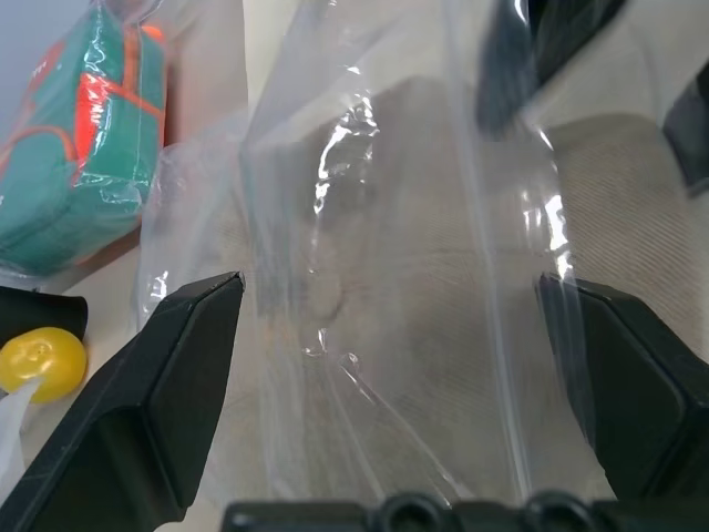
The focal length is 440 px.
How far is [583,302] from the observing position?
3.37 inches

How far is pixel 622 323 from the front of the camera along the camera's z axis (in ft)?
0.247

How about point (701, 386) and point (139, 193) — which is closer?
point (701, 386)

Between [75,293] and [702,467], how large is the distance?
491 mm

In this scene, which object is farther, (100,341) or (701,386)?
(100,341)

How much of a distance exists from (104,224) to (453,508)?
0.354 meters

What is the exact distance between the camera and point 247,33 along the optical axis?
0.397 metres

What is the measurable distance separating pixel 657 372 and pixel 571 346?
2.2 cm

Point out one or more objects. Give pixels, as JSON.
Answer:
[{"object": "cap", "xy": [443, 288]}]

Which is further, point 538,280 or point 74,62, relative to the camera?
point 74,62

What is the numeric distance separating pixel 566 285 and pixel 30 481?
9.5 cm

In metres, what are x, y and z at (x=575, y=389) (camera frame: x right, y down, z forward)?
(0.045, 0.025, 0.087)

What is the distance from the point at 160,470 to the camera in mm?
65

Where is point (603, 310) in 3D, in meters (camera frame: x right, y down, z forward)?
(0.046, 0.008, 0.079)

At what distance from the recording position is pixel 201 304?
0.079m

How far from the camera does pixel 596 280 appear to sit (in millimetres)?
105

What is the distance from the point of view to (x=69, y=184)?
0.312 metres

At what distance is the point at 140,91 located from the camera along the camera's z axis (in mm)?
377
